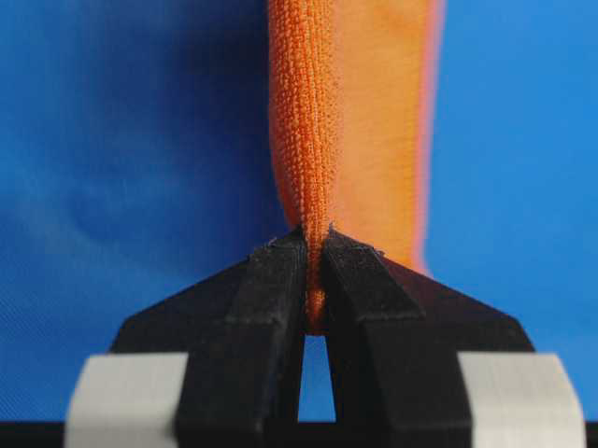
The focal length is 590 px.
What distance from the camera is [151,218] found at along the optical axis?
0.25 metres

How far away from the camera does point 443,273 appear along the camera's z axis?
27.3cm

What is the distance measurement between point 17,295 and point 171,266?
6.2 cm

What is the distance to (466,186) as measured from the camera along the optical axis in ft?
0.92

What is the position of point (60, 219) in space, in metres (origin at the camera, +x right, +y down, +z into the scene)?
(-0.094, 0.000, 0.245)

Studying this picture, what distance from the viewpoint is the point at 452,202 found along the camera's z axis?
10.96 inches

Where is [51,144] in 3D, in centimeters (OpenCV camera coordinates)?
(-9.9, -3.2, 24.8)

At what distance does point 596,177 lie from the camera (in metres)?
0.29

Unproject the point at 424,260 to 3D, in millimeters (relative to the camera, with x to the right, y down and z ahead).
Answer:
(62, 19, 272)

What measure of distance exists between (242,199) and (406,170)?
7.5 cm

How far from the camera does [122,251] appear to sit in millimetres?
248

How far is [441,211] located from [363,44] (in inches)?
3.31

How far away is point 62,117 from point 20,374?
107 millimetres

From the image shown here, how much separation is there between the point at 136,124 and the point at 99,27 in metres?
0.05

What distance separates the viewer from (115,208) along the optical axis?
249mm

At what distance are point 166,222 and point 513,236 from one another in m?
0.16

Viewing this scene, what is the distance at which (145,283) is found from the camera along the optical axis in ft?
0.81

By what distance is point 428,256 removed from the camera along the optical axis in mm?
273
